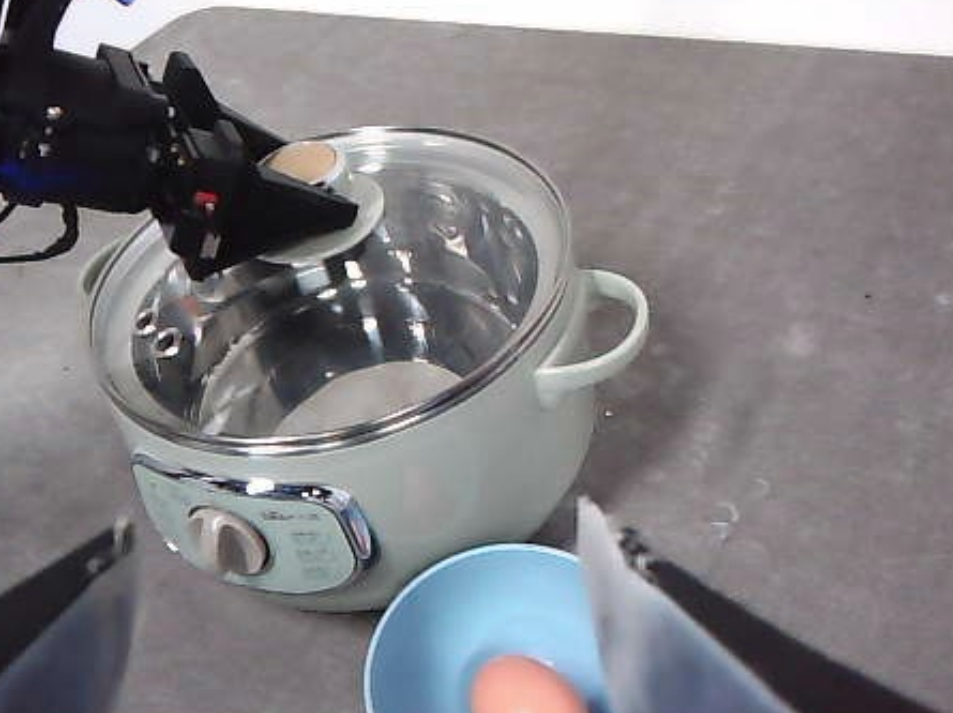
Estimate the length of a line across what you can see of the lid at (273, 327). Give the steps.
Actual size: about 22.8 cm
Opposite edges: (118, 404), (554, 189)
Size in pixels = sqrt((554 - 118)^2 + (404 - 189)^2) = 486 px
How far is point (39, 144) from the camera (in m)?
0.36
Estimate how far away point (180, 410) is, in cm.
46.6
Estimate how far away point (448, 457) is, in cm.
39.9
